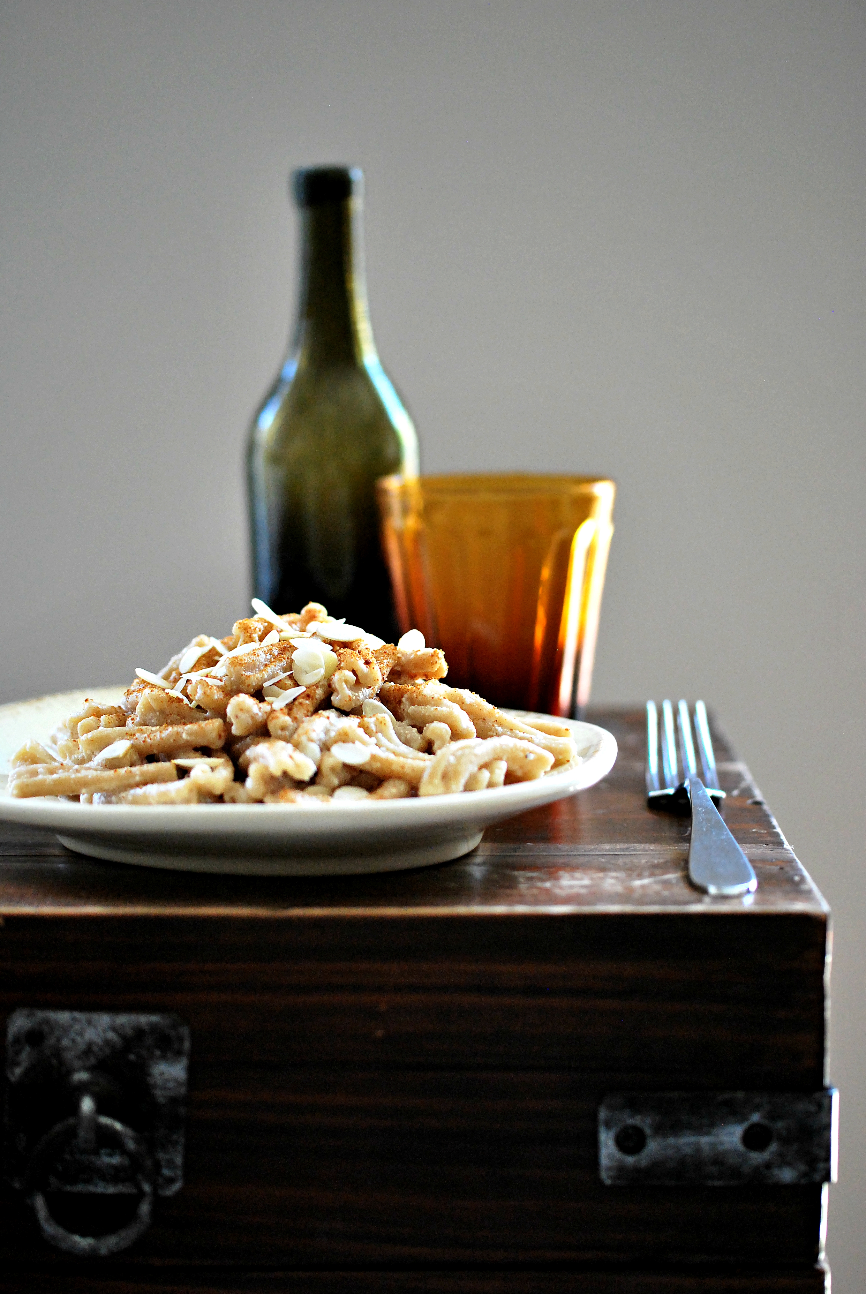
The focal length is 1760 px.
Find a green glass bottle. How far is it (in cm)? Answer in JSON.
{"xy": [329, 427], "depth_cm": 77.6}
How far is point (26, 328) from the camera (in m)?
0.964
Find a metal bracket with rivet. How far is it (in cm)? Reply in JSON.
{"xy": [717, 1139], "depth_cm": 49.0}
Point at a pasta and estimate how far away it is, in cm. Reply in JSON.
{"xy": [289, 723], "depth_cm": 53.0}
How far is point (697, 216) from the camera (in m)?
0.928
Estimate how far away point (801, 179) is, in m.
0.919
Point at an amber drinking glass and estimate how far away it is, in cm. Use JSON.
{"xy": [504, 579], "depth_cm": 70.2}
